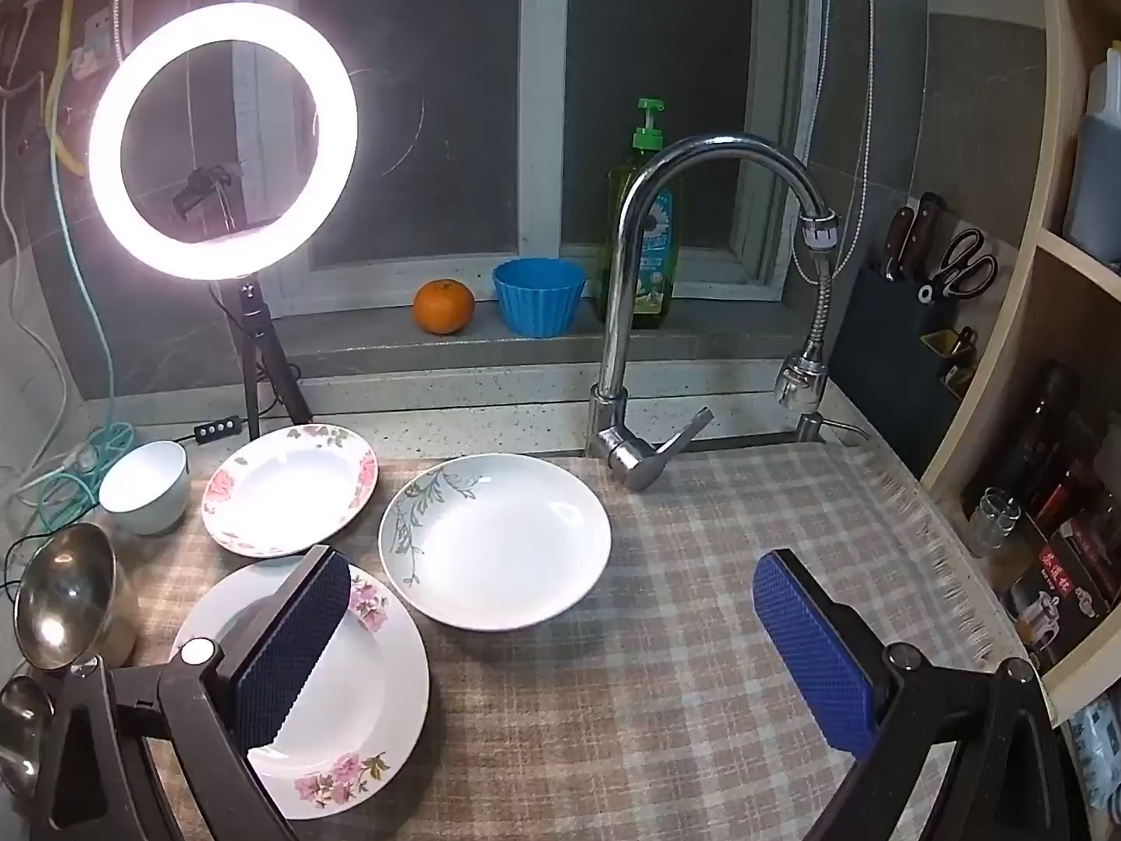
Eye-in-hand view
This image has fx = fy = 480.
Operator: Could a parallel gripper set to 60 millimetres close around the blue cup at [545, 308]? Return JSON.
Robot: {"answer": false}
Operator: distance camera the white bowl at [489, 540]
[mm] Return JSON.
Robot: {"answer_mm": 388}
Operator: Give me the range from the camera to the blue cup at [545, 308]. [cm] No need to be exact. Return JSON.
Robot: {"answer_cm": 54}
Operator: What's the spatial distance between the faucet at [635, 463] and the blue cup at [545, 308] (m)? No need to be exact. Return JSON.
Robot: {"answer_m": 0.22}
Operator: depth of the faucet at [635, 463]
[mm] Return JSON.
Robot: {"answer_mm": 415}
